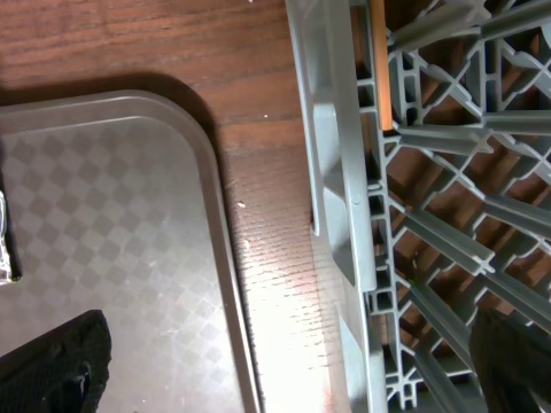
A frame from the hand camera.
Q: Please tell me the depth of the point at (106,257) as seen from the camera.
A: 9.8in
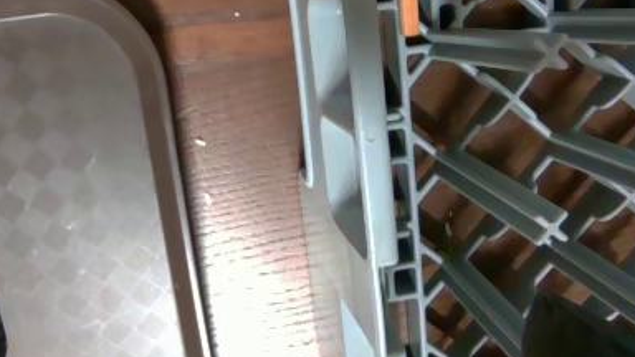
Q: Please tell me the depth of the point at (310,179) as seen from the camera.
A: 8.7in
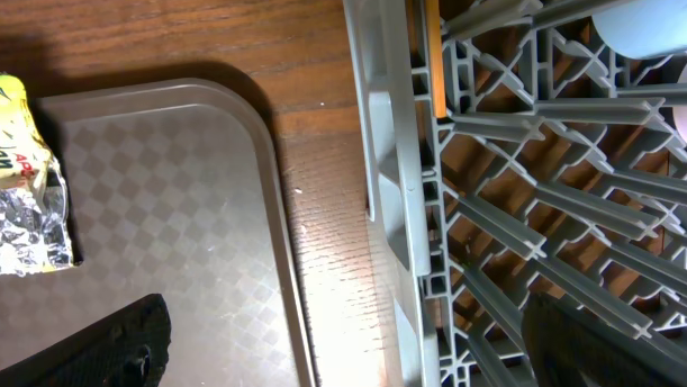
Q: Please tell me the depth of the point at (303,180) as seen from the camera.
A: 9.6in
